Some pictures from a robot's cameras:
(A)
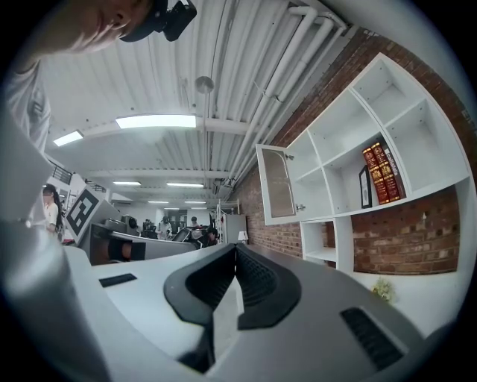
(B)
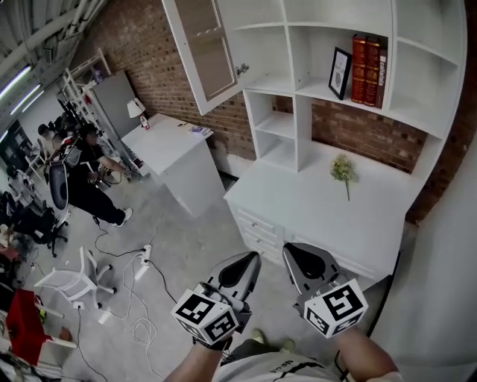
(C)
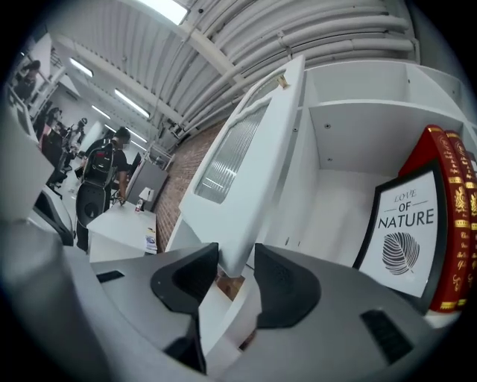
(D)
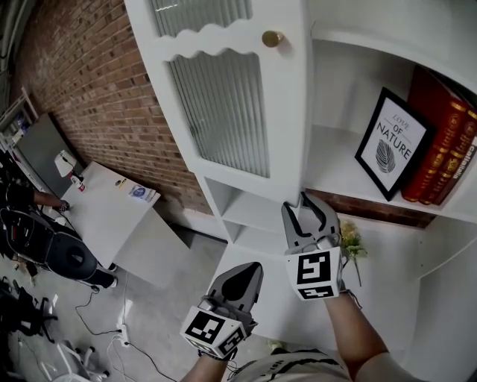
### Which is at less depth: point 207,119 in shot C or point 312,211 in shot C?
point 312,211 in shot C

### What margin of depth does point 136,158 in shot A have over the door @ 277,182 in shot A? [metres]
~1.55 metres

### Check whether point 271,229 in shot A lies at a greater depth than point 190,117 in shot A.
yes

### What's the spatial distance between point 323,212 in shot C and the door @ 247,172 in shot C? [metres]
~0.31 metres

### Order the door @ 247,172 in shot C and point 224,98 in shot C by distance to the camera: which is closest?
the door @ 247,172 in shot C

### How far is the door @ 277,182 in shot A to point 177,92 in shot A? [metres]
~1.71 metres

